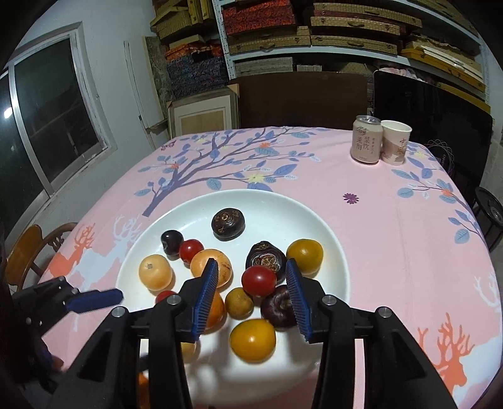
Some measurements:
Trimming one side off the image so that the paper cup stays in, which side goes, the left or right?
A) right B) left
B
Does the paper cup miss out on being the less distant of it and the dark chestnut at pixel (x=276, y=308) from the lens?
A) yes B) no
A
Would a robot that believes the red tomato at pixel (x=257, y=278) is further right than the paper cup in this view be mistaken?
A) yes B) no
A
